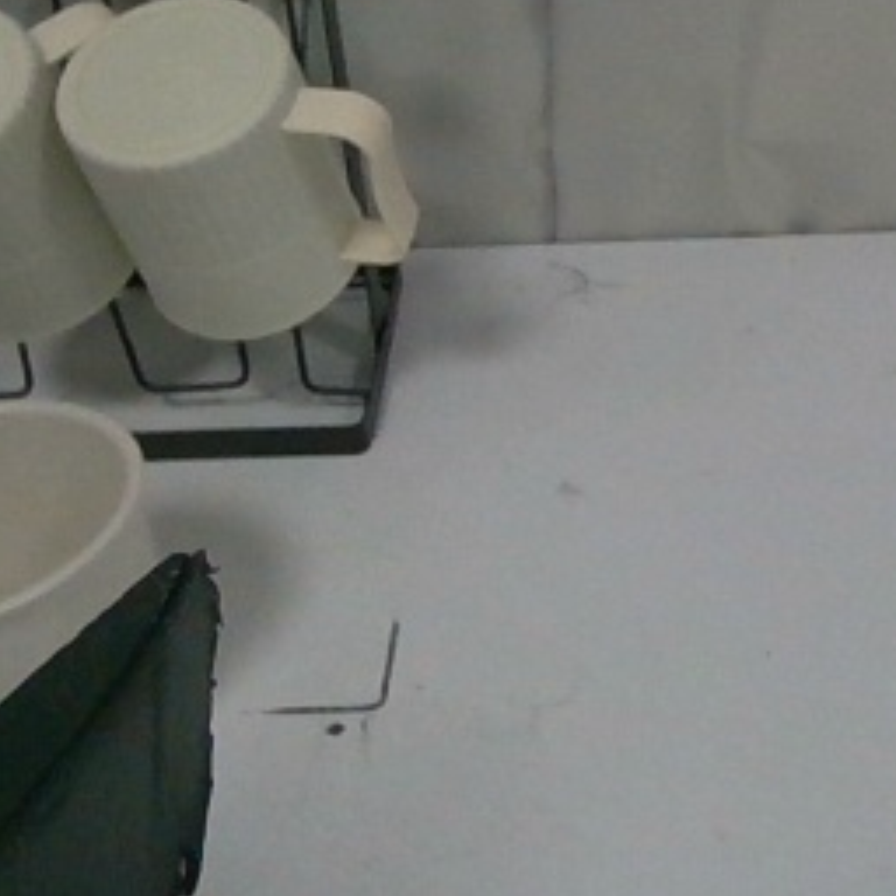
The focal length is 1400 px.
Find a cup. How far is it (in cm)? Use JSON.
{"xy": [197, 127], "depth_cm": 42.2}
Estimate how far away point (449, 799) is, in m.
0.391
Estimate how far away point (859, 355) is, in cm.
57.4
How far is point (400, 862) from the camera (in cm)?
37.6
